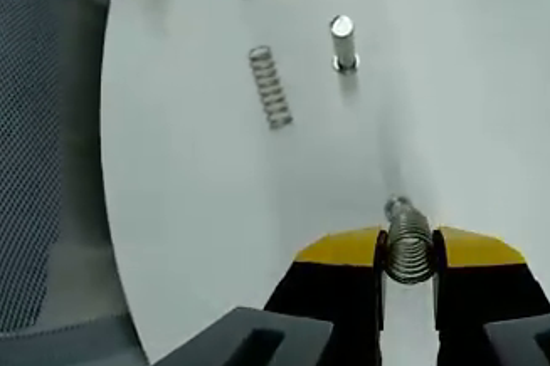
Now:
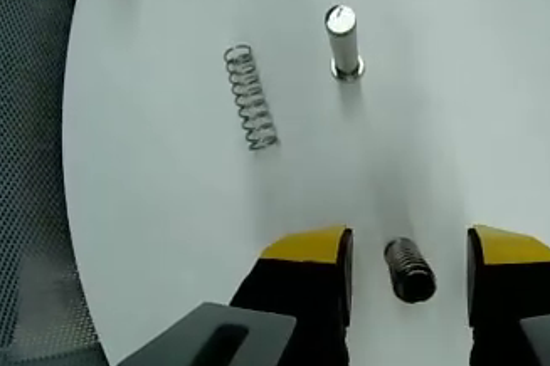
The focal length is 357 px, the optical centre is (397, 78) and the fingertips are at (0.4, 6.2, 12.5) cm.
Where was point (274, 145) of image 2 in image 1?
[289, 124]
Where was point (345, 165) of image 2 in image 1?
[346, 143]
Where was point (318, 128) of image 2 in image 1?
[324, 111]
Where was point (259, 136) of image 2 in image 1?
[278, 117]
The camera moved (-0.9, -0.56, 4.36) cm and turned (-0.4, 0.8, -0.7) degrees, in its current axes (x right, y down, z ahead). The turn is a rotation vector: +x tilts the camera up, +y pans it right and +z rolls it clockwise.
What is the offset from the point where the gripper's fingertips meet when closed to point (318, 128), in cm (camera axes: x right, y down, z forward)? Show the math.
In image 1: (324, 111)
Lens distortion: small
Without the rotation = (324, 111) rotated by (0.4, -0.8, 0.7) degrees = (318, 108)
Disparity in y = 108 − 128 = -20 px
Pixels from centre = 108 − 78 = 30 px
Depth = (focal length × move down − pixels from centre × move ahead) / disparity = (357 × (-0.56) − 30 × 4.36) / (-20) = (-199.92 − 130.8) / (-20) = -330.72 / (-20) = 16.5 cm
Right of the camera = (x − centre x) × depth / focal length = (318 − 397) × 16.5 / 357 = -3.7 cm
Down from the camera = (y − centre y) × depth / focal length = (128 − 78) × 16.5 / 357 = 2.3 cm
From the fingertips = (right, down, depth) − fingertips = (-3.7, 2.3, 16.5) − (0.4, 6.2, 12.5) = (-4.1, -3.9, 4.0) cm
Is that point where the fingertips would close? no
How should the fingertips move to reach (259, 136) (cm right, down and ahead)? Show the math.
In image 1: (278, 117)
Lens distortion: too large to triangulate
Estimated depth ≈ 16.8 cm
Right of the camera ≈ -6.9 cm
Down from the camera ≈ 2.9 cm
From the fingertips = (right, down, depth) − fingertips = (-6.9, 2.9, 16.8) − (0.4, 6.2, 12.5) = (-7.3, -3.3, 4.3) cm
Is that point where the fingertips would close? no
